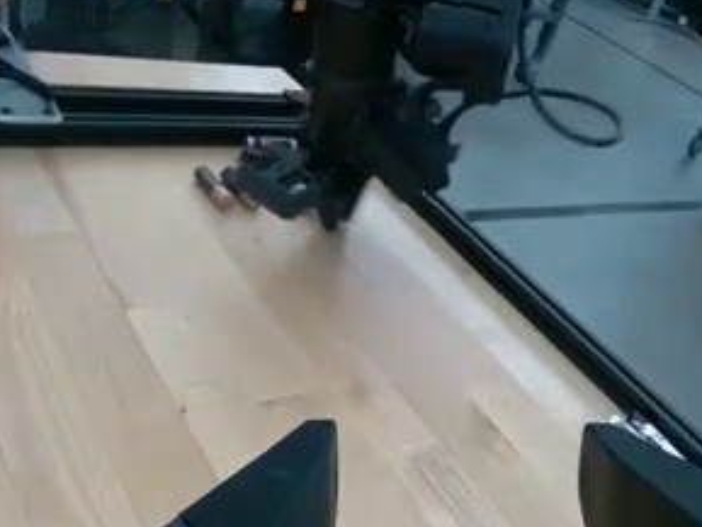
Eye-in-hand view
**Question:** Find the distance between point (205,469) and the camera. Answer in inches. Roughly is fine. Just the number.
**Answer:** 16

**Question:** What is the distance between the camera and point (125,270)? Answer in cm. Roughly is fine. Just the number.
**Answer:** 53

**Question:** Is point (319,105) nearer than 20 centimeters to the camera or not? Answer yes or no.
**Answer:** no

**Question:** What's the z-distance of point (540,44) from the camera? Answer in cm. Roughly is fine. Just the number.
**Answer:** 429

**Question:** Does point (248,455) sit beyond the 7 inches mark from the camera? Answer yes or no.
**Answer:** yes

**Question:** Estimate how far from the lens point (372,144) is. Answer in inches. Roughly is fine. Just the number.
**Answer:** 22

